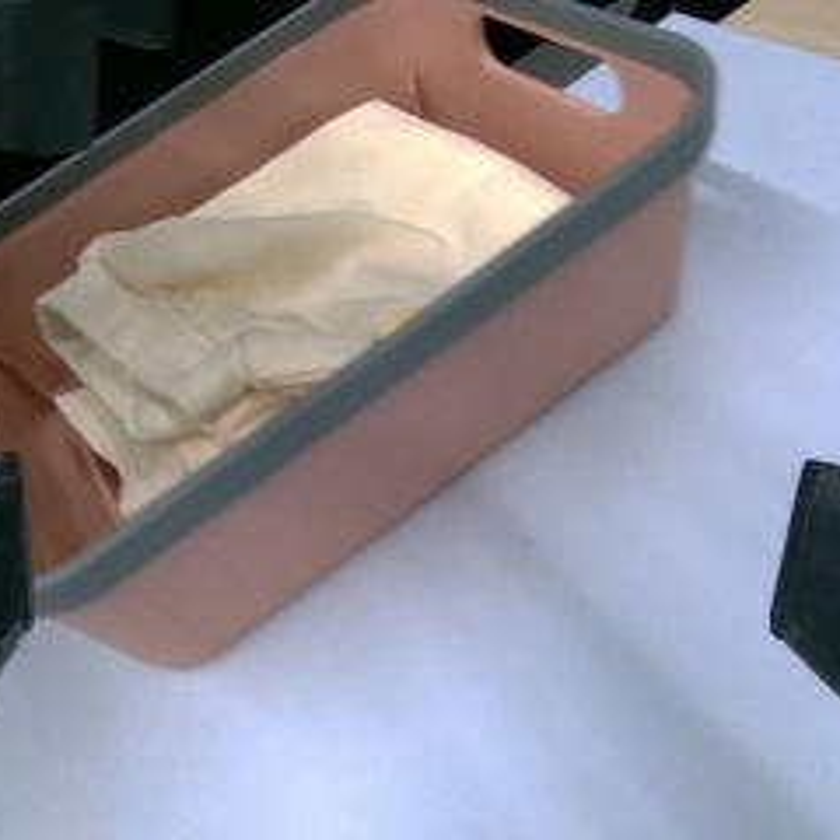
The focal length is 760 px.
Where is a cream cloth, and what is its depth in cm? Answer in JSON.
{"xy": [218, 306], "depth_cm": 28.5}
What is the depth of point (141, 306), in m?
0.283
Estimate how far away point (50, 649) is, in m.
0.288
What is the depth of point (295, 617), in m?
0.263
